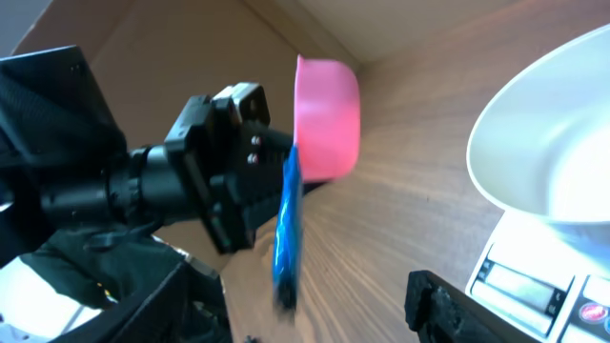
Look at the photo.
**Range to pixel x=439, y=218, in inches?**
about 15.1 in

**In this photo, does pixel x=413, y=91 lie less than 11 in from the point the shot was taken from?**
no

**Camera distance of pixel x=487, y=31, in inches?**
about 21.0 in

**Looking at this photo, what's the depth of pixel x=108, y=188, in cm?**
about 20.0 cm

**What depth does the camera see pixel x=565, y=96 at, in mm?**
about 261 mm

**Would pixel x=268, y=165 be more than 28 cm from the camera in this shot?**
no

